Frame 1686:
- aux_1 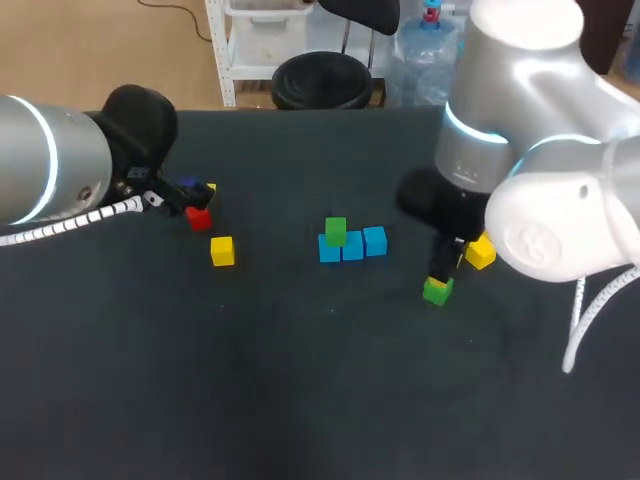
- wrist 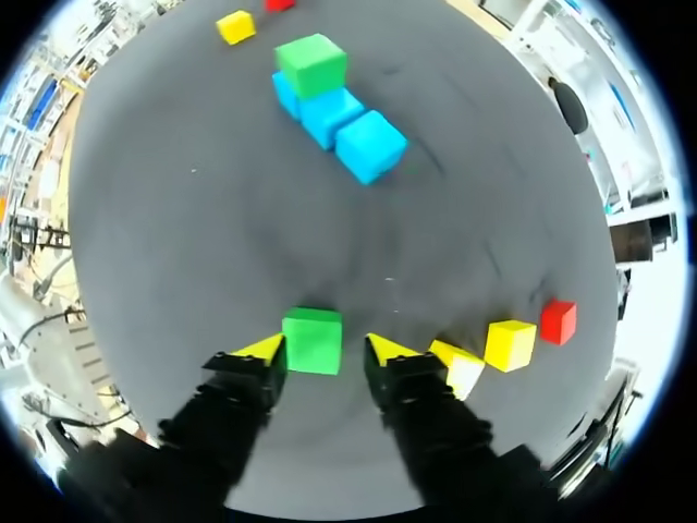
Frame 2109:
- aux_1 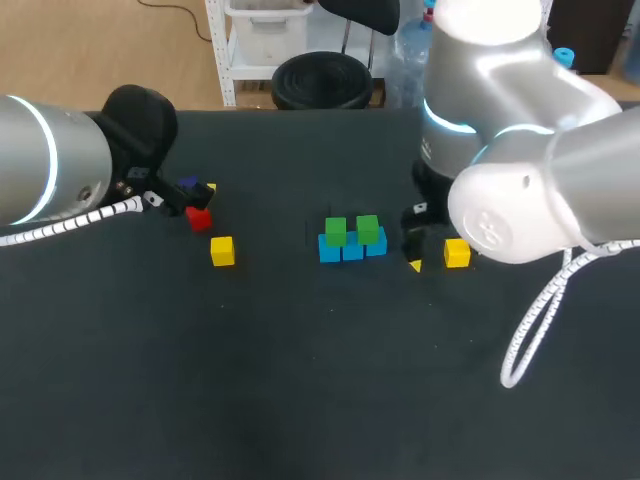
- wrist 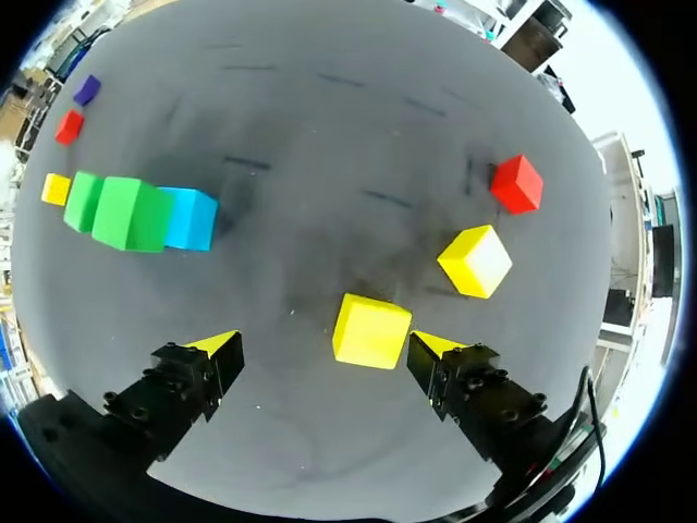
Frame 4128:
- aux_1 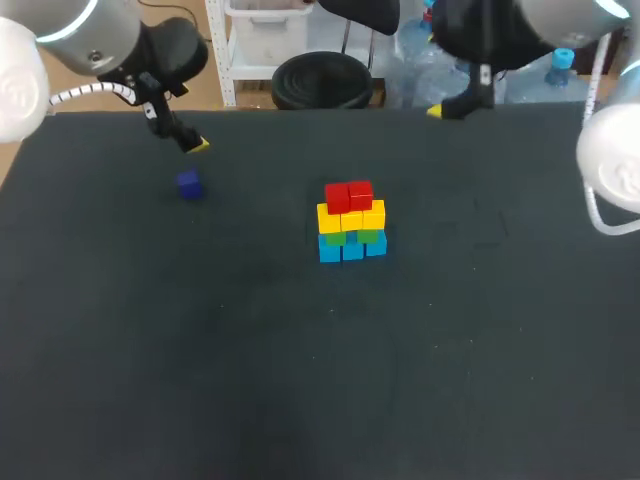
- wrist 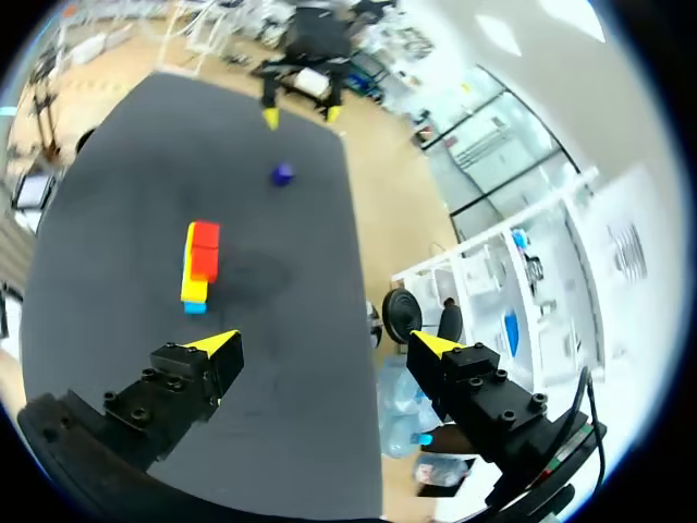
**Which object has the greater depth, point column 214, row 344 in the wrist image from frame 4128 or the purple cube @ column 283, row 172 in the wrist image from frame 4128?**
The purple cube @ column 283, row 172 in the wrist image from frame 4128.

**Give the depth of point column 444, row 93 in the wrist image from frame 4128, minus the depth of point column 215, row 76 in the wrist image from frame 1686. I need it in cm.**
314.6 cm.

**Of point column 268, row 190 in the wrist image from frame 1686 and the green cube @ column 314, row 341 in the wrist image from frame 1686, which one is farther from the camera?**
Point column 268, row 190 in the wrist image from frame 1686.

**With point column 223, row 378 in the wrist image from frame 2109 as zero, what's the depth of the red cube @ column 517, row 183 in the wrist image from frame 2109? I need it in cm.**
3.2 cm.

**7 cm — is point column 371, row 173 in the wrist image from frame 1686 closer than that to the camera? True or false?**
False.

